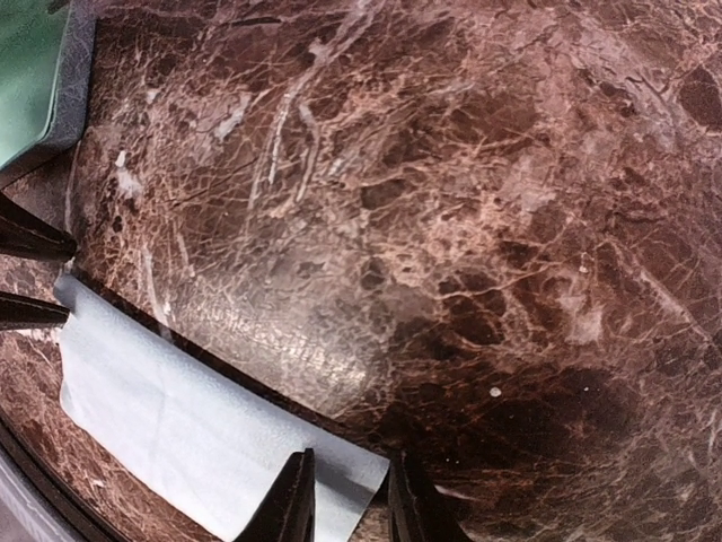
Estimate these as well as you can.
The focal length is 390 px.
Tell me: pixel (384,168) or pixel (108,431), which is nearer the camera? Tell me briefly.
Pixel (384,168).

between pixel (258,471) and pixel (505,360) which is further from camera
Tell me briefly.
The farther one is pixel (258,471).

How far away does pixel (395,282) sit from the point where this was shot? Tell me briefly.
9.2 centimetres, roughly.

How far does pixel (203,321) lie from the point of view of this shot? Tell me briefly.
Looks like 10.9 centimetres.

Please report the distance between the lens and pixel (227,488). Tell me briefly.
Maybe 11.1 centimetres.

For the log: distance between pixel (227,488) and pixel (203,321)? Tell me briefly.
Approximately 5.8 centimetres.

